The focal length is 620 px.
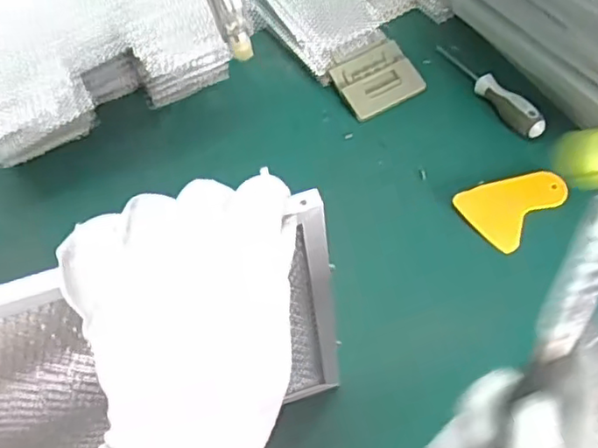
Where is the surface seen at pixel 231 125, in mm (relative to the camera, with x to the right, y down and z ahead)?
(-72, -105, 665)

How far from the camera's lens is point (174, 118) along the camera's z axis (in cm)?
67.6

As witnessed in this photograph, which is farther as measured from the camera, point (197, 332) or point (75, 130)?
point (75, 130)

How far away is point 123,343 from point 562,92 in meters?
0.48

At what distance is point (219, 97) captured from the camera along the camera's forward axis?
2.228 feet

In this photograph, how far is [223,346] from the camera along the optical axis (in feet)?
0.89

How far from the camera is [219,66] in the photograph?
67.7 cm

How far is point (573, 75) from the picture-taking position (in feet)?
1.81

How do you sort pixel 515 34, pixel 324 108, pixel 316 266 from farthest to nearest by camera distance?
1. pixel 324 108
2. pixel 515 34
3. pixel 316 266

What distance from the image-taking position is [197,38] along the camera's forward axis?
0.66 m

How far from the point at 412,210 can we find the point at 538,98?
6.80 inches

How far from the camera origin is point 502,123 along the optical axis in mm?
624

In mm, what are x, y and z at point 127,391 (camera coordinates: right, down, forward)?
(-73, 71, 266)

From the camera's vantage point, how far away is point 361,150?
0.62 m

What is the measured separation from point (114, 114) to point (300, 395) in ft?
1.24

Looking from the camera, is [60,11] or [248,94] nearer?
[60,11]

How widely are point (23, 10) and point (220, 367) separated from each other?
18.73 inches

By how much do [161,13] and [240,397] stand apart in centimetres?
47.6

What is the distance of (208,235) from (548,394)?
0.591 feet

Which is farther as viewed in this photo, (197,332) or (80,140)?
(80,140)

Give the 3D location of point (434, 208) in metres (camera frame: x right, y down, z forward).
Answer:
(0.128, -0.014, 0.579)

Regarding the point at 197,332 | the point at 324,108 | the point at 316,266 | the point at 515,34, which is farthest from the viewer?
the point at 324,108

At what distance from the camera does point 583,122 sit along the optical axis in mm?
575
